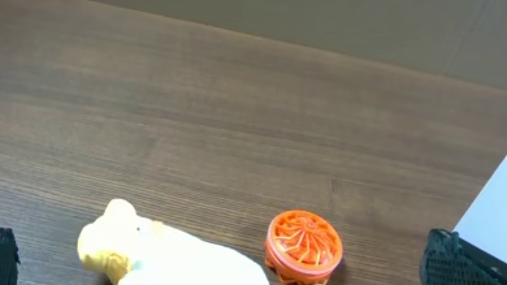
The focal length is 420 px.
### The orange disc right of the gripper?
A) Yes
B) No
A

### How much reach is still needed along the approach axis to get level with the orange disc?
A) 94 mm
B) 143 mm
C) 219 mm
B

